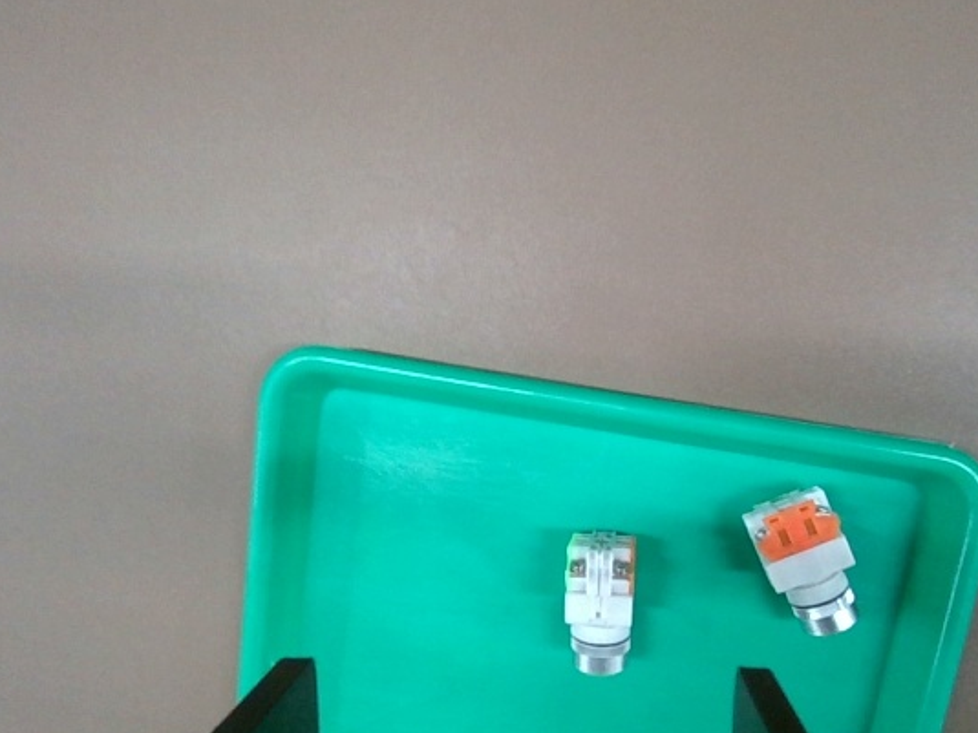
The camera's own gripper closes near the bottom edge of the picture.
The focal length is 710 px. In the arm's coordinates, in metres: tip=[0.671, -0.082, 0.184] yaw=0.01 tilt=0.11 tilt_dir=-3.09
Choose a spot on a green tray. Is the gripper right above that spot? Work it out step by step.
Green tray: at (425, 490)
Going straight down, the gripper lands at: (585, 544)
Gap right in the picture ≈ -0.083 m
Gap up in the picture ≈ 0.020 m
Picture right, in the arm's axes = (cos(yaw), sin(yaw)) = (cos(0.01), sin(0.01)) = (1.000, 0.010)
Picture up, in the arm's axes = (-sin(yaw), cos(yaw)) = (-0.010, 1.000)
Move = gap right × picture right + gap up × picture up = -0.083 × (1.000, 0.010) + 0.020 × (-0.010, 1.000) = (-0.083, 0.019) m
Goal = tip + move = (0.671, -0.082) + (-0.083, 0.019) = (0.588, -0.063) m
Length of the move = √((-0.083)² + 0.019²) = 0.085 m
Lined up (within 0.02 m)? 0.085 ≥ 0.02, so no
